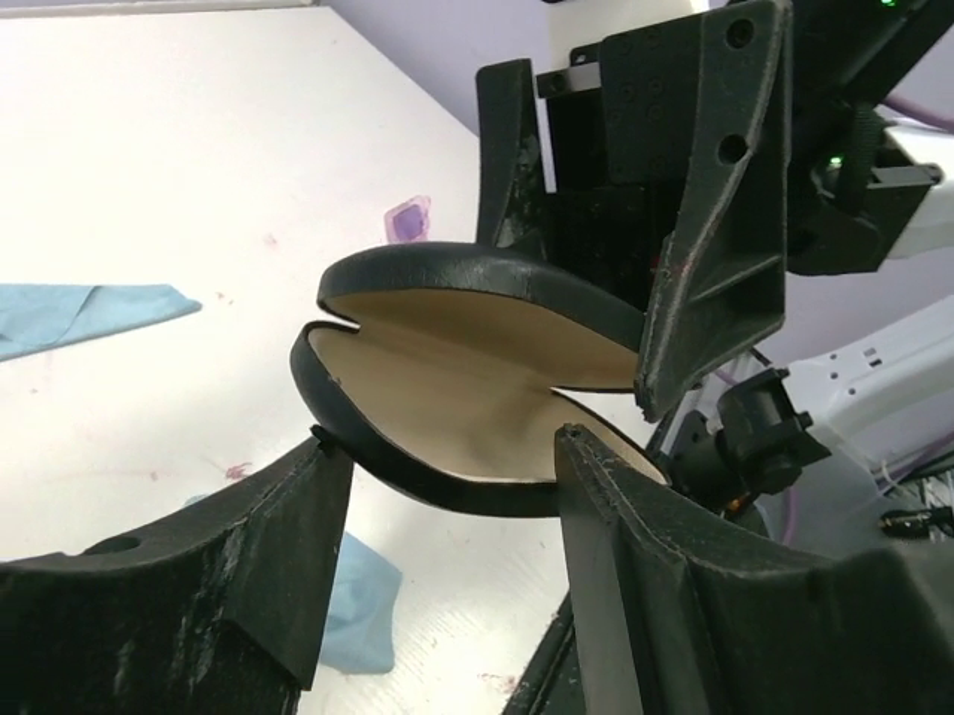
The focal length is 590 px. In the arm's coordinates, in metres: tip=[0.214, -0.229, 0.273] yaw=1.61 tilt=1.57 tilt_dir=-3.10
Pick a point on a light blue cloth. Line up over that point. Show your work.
Light blue cloth: at (359, 626)
Going straight down, the gripper lands at: (455, 438)
Offset right in the picture ≈ 0.052 m (measured parallel to the ground, though from here the point appears left of the landing spot)
Offset up in the picture ≈ 0.027 m (measured parallel to the ground, though from here the point appears below the landing spot)
Picture right, in the arm's axes = (cos(yaw), sin(yaw)) = (cos(1.61), sin(1.61)) = (-0.039, 0.999)
Picture up, in the arm's axes = (-sin(yaw), cos(yaw)) = (-0.999, -0.039)
Move = offset right * picture right + offset up * picture up = 0.052 * (-0.039, 0.999) + 0.027 * (-0.999, -0.039) = (-0.029, 0.051) m
New position = tip + move = (0.214, -0.229) + (-0.029, 0.051) = (0.185, -0.178) m
Distance to move = sqrt((-0.029)^2 + 0.051^2) = 0.059 m
Lined up to begin with (within 0.02 m)? 0.059 >= 0.02, so no
